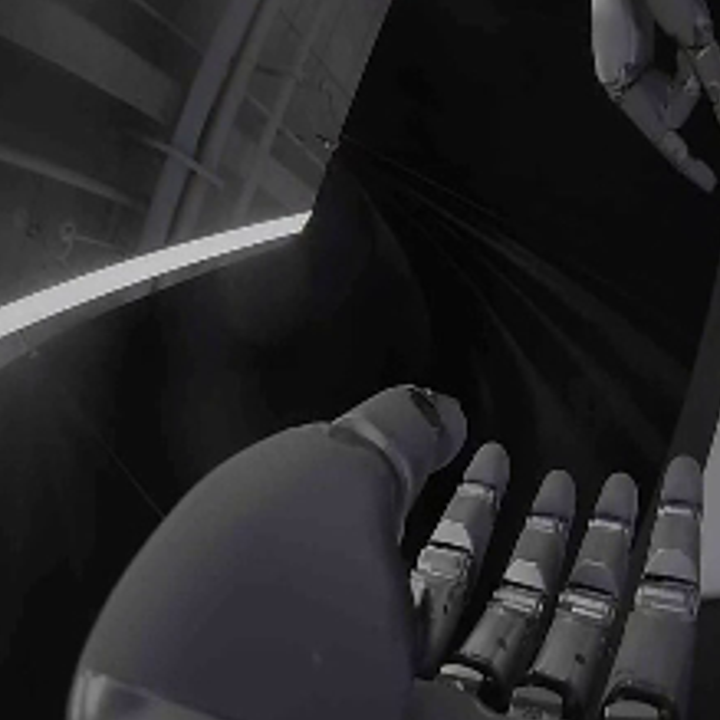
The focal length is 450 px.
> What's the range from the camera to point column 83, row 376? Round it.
78cm
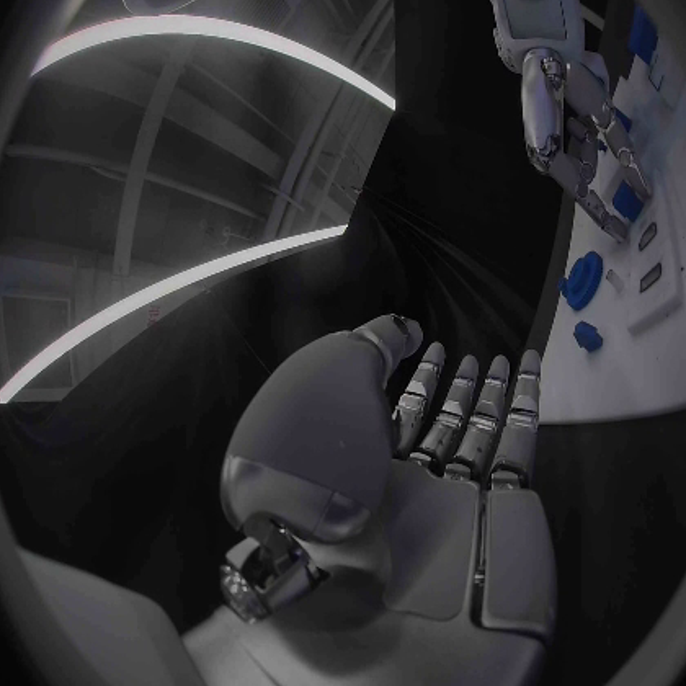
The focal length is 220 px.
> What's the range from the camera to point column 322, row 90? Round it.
202cm
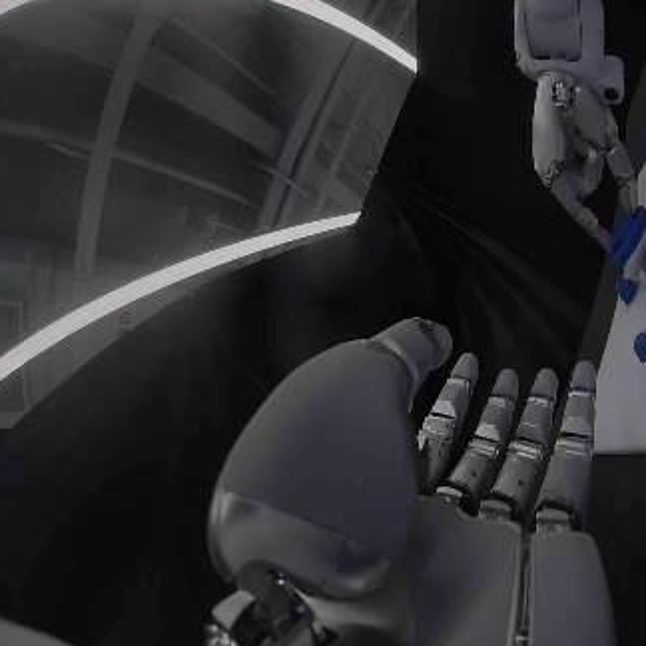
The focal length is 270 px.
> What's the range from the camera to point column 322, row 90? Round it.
245cm
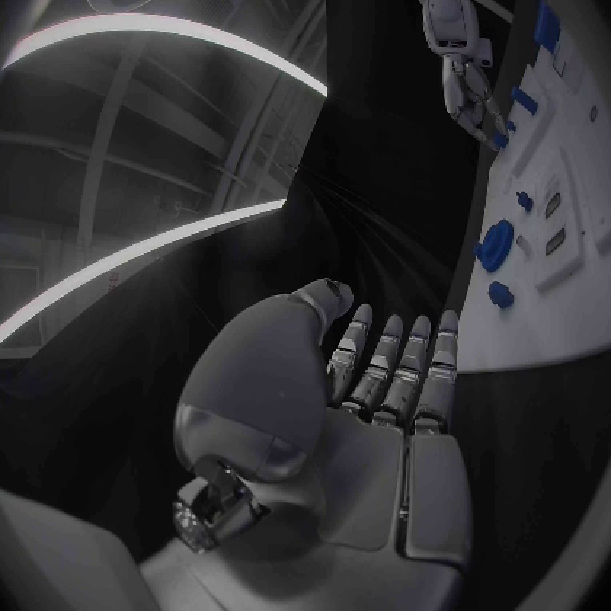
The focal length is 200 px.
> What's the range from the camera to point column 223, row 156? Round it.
214cm
